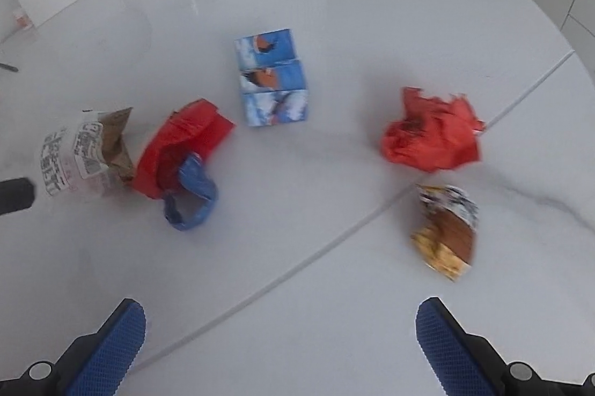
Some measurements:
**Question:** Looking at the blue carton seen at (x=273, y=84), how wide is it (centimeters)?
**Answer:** 4.9 centimeters

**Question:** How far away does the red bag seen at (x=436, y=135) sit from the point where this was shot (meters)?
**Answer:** 0.216 meters

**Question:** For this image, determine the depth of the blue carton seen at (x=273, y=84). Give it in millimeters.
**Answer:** 242 millimeters

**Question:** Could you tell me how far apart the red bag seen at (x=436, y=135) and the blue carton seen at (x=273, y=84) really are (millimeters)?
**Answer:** 128 millimeters

